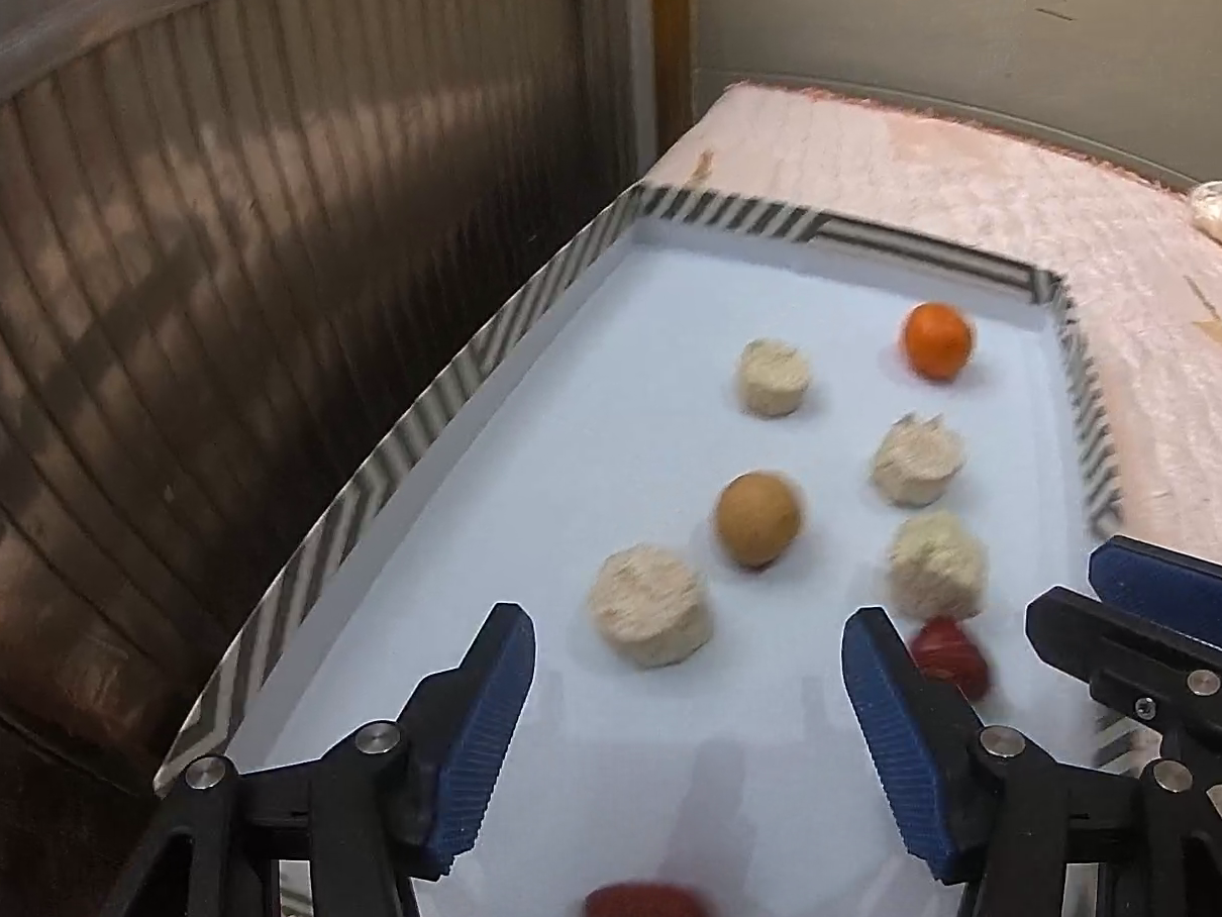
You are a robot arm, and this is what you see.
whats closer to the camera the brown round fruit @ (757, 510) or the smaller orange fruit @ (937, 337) The brown round fruit
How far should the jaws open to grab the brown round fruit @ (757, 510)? About 27 millimetres
